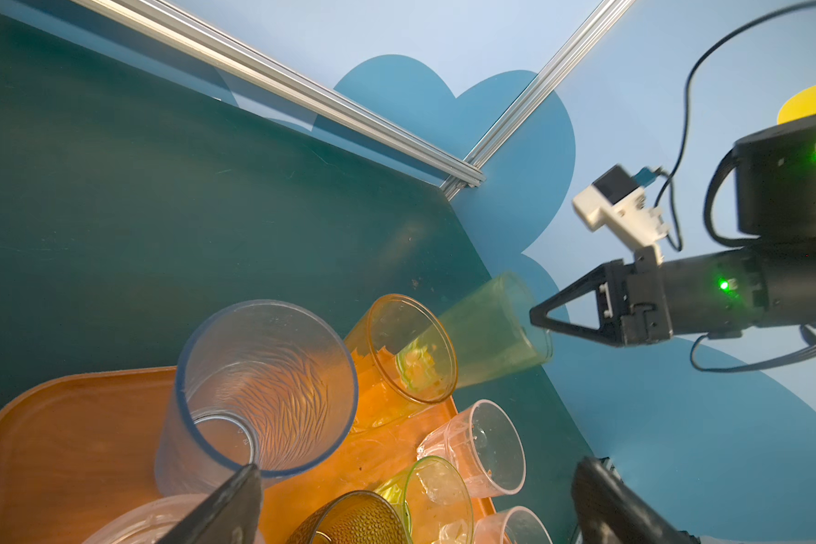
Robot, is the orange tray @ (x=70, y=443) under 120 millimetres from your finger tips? No.
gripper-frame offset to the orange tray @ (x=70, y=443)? 206 millimetres to the left, 66 millimetres down, 69 millimetres forward.
